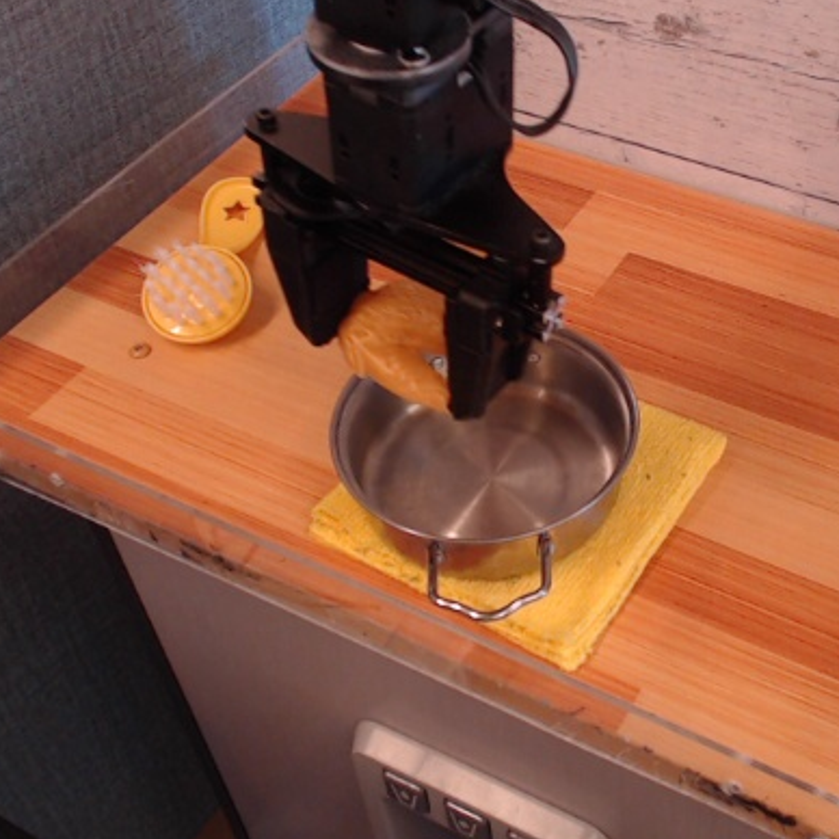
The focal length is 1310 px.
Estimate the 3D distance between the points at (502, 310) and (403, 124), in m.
0.055
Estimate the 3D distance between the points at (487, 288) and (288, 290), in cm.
7.6
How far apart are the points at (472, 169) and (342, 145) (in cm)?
3.6
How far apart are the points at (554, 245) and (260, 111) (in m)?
0.100
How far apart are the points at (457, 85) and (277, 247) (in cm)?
8.0
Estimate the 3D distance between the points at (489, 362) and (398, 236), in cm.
4.4
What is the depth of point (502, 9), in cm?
33.4
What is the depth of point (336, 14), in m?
0.309
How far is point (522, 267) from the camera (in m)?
0.345
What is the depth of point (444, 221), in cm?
33.9
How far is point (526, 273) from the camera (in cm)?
34.2
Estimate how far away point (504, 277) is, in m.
0.342
